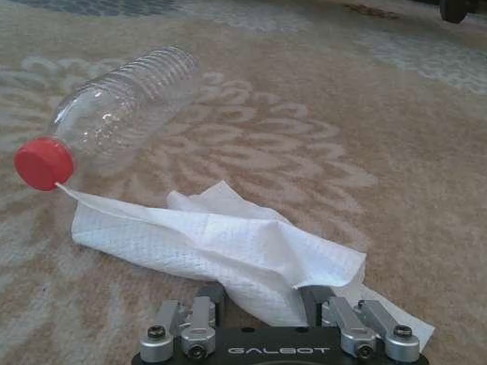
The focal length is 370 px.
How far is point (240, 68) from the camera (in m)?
0.540
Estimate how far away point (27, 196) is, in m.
0.256
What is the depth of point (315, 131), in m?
0.412
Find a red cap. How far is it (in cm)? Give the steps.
Location: (42, 161)
Edge pixels: (22, 179), (66, 146)
Size in pixels = sqrt((66 - 22)^2 + (179 - 146)^2) = 55 px
Physical size ≈ 3.4 cm
Depth = focal length * physical size / size in pixels = 370 * 3.4 / 55 = 22.9 cm
